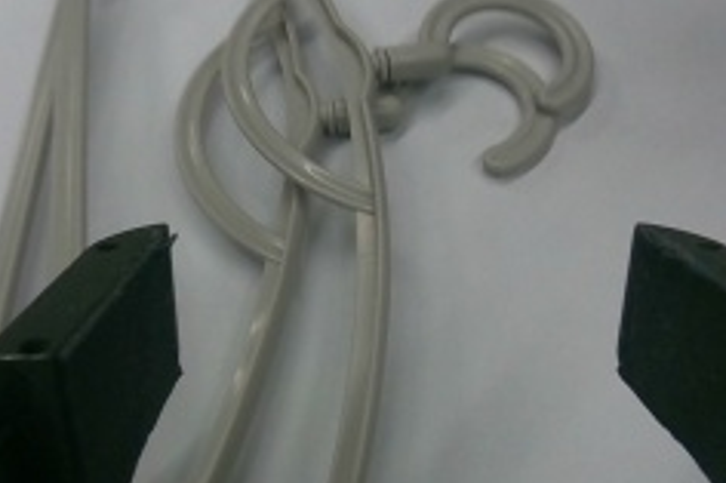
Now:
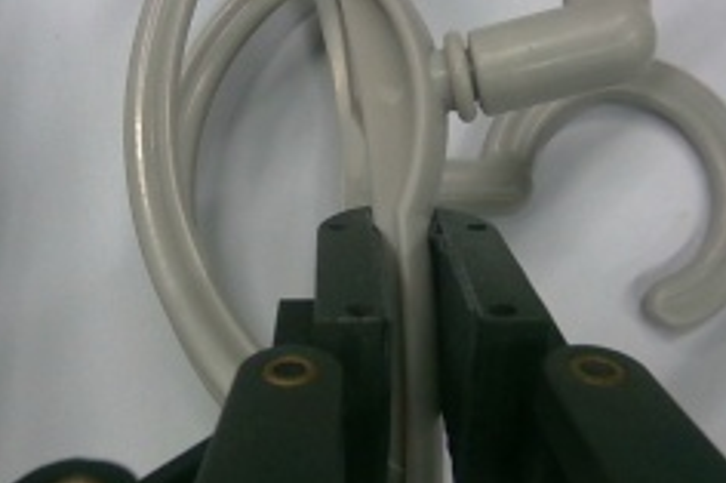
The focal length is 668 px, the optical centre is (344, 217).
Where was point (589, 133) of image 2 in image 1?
[443, 88]
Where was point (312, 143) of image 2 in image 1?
[274, 108]
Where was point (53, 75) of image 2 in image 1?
[122, 92]
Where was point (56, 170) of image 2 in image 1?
[121, 135]
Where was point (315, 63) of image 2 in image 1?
[276, 71]
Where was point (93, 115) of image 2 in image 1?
[144, 108]
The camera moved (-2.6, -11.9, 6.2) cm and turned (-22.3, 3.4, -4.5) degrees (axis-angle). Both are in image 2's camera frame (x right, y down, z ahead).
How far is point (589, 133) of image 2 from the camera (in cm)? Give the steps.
Match in image 1: (443, 88)
Lens distortion: small
Without the rotation = (443, 88) rotated by (22.3, -3.4, 4.5) degrees = (438, -209)
Disparity in y = -209 − 133 = -342 px
Pixels from centre = -209 − 217 = -426 px
Depth = (focal length × move down − pixels from centre × move ahead) / disparity = (668 × (-11.9) − (-426) × 6.2) / (-342) = (-7949.2 − (-2641.2)) / (-342) = -5308 / (-342) = 15.5 cm
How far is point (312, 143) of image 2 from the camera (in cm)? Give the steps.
Match in image 1: (274, 108)
Lens distortion: small
Without the rotation = (274, 108) rotated by (22.3, -3.4, 4.5) degrees = (240, -204)
Disparity in y = -204 − 143 = -347 px
Pixels from centre = -204 − 217 = -421 px
Depth = (focal length × move down − pixels from centre × move ahead) / disparity = (668 × (-11.9) − (-421) × 6.2) / (-347) = (-7949.2 − (-2610.2)) / (-347) = -5339 / (-347) = 15.4 cm
